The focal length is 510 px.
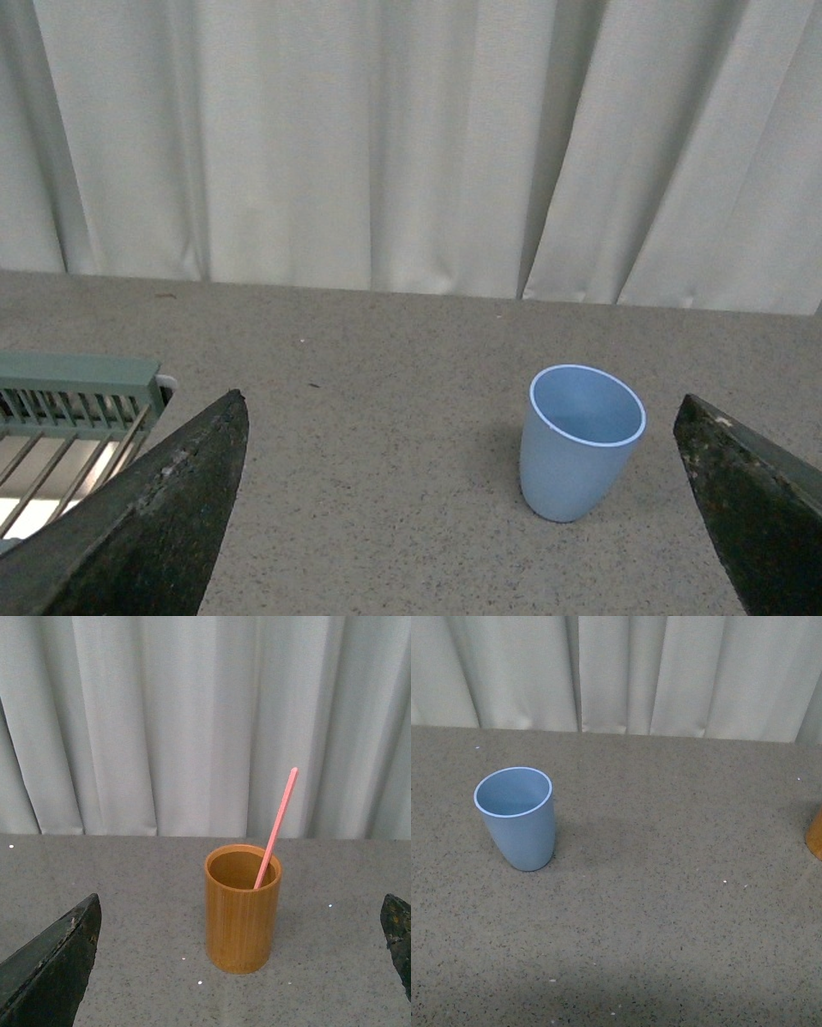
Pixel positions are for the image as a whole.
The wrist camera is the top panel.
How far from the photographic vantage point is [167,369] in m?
0.52

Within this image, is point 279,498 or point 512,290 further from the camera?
point 512,290

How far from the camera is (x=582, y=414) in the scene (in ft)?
1.33

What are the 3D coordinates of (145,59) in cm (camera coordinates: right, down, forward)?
(-27.4, -26.5, 52.5)

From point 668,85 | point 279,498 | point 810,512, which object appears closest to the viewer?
point 810,512

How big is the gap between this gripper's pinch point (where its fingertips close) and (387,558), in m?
0.30

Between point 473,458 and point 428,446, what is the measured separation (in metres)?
0.04

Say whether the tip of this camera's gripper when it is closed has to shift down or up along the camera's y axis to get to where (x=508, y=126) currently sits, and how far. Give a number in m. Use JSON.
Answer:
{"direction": "up", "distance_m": 0.219}

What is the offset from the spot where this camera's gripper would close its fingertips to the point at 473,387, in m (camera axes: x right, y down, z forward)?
(0.053, 0.055, 0.417)

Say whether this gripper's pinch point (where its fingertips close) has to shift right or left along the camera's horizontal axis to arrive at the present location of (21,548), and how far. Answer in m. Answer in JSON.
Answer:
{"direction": "left", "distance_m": 0.057}

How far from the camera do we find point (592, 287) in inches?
26.25

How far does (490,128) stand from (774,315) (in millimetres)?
464

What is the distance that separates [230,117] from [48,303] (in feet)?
1.03

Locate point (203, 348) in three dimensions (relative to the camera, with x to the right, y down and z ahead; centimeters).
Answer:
(-22.1, 3.5, 54.7)

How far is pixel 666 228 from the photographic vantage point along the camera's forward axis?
1.973ft

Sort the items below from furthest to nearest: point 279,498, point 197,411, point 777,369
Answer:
1. point 777,369
2. point 197,411
3. point 279,498

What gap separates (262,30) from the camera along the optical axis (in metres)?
0.50

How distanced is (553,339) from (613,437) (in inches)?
8.96

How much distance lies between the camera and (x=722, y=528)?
0.09 meters

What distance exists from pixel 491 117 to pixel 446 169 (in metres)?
0.07

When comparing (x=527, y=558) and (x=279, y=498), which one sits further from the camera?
(x=279, y=498)

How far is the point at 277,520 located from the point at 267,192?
371 millimetres

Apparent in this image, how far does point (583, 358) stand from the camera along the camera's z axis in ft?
1.87

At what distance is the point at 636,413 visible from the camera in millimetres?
355

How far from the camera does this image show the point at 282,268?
650 millimetres

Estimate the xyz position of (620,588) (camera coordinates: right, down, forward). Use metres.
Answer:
(0.147, 0.190, 0.354)
